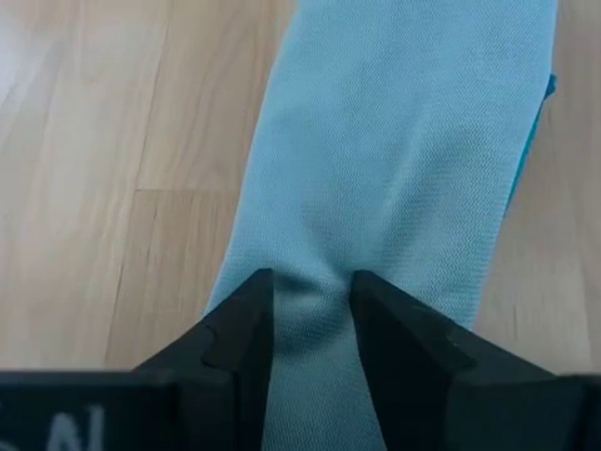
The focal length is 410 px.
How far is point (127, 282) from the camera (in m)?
0.14
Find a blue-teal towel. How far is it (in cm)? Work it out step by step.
Position in the image: (410, 77)
Edge pixels: (244, 178), (492, 247)
Apparent size = sqrt((492 - 244)^2 + (247 - 178)^2) = 257 px
Real size: about 7.4 cm
Depth = focal length * real size / apparent size = 410 * 7.4 / 257 = 11.8 cm
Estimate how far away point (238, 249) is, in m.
0.12
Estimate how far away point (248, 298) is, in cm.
8.5
